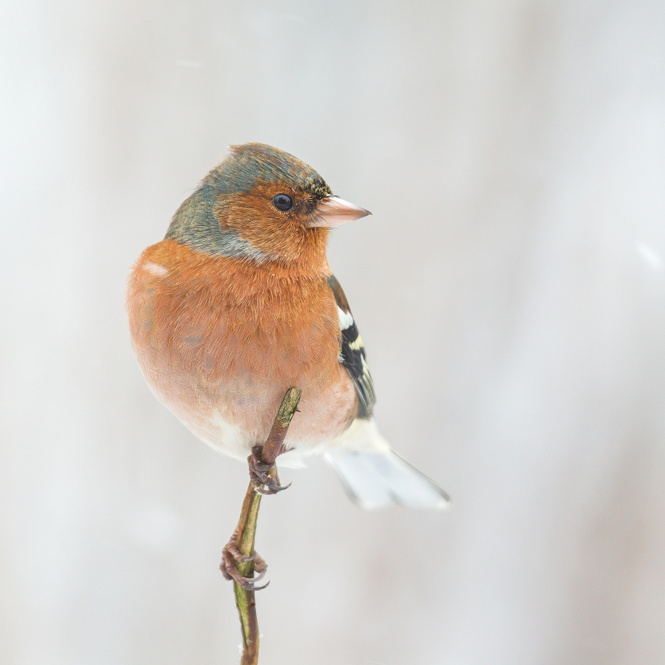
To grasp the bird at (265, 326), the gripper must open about 0.05 meters.
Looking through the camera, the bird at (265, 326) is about 0.17 meters away.
